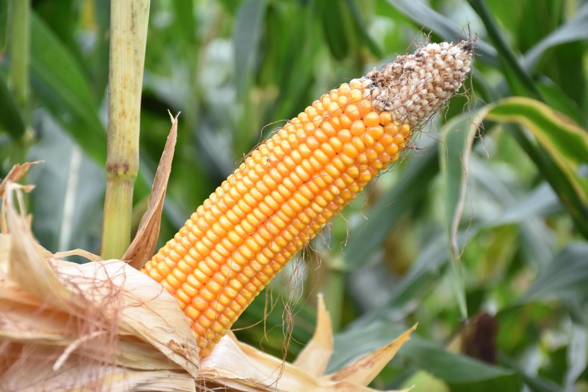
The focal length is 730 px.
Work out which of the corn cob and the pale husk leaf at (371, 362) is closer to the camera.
The corn cob.

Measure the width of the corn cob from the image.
4.7 centimeters.

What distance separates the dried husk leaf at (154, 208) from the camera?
34.4 centimeters.

